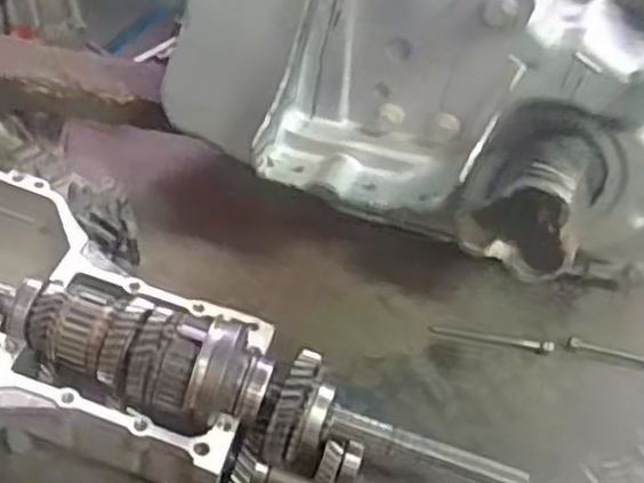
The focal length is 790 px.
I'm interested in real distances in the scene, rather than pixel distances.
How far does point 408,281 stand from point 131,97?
34.8cm

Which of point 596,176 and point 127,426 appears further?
point 596,176

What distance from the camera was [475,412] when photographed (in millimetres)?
696

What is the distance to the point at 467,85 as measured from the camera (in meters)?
0.621

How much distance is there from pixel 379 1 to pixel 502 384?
34.0cm

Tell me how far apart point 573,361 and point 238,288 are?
309 mm

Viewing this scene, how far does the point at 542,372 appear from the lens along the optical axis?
73.2 centimetres

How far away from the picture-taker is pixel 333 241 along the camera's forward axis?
843mm

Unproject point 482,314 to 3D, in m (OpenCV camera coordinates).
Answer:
(0.145, 0.069, 0.779)

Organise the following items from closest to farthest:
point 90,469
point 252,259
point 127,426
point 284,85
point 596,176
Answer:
point 127,426
point 90,469
point 284,85
point 596,176
point 252,259

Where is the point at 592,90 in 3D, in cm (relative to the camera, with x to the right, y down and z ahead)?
(18.9, -10.8, 62.0)

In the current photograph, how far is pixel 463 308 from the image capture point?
0.783 meters

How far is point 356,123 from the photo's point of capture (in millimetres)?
668

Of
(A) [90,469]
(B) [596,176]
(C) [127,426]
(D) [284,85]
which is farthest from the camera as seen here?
(B) [596,176]

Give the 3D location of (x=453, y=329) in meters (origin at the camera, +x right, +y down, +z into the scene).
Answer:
(0.116, 0.081, 0.757)

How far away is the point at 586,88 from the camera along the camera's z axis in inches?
24.43

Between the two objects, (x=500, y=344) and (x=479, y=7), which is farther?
(x=500, y=344)

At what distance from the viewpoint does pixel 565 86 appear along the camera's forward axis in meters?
0.623

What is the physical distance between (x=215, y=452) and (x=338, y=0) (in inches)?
13.61

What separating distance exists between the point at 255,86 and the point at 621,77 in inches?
10.87

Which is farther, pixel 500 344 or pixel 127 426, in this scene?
pixel 500 344

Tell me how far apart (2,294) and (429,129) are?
348 millimetres

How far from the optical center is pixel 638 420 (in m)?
0.697
